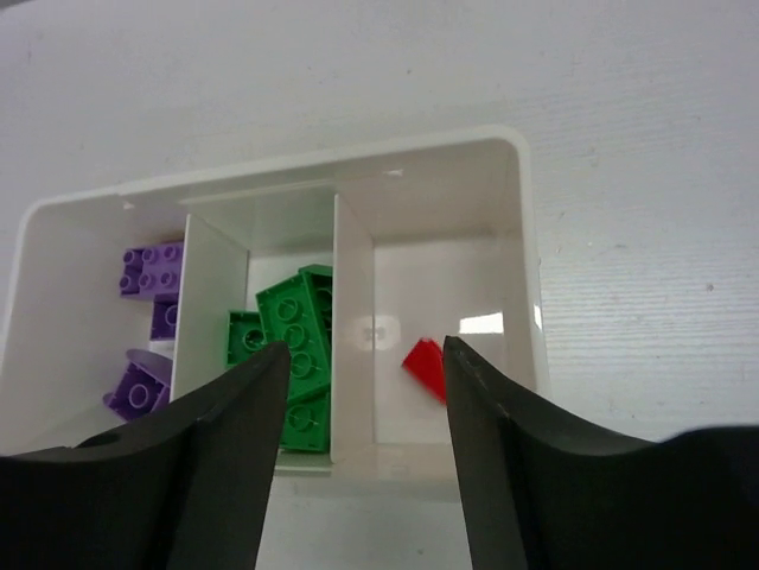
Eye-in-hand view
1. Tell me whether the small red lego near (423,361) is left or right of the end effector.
Right.
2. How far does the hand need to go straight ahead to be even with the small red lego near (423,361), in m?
0.053 m.
